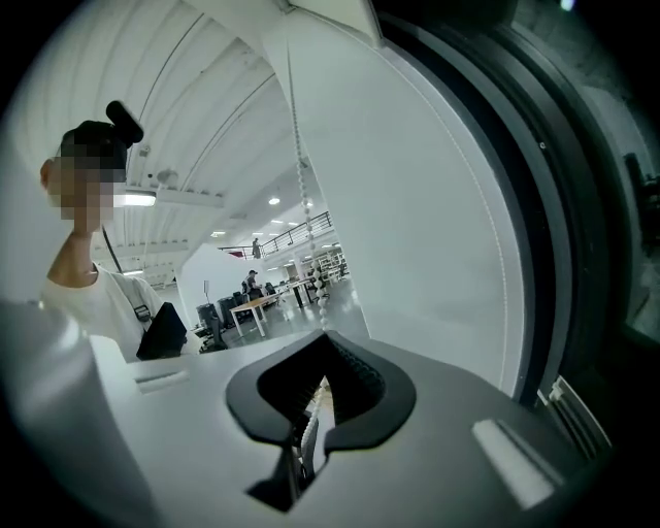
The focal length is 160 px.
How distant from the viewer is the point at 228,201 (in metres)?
1.91

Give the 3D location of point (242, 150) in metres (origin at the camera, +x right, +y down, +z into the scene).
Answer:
(-0.946, -1.212, 1.331)

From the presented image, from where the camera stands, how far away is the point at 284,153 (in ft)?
4.88

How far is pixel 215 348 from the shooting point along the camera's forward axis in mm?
2253

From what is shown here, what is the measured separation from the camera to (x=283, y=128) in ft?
4.11

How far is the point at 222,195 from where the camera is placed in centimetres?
192.2

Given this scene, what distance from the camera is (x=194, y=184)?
143.9cm

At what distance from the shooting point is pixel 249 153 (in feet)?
4.63

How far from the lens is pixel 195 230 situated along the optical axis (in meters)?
2.30

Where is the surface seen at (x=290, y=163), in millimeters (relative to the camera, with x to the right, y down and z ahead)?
(-448, -1103, 1536)

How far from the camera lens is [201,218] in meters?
2.14

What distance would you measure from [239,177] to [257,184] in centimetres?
33.0

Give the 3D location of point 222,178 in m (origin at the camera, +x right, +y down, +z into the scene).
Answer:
(-1.385, -1.067, 1.612)
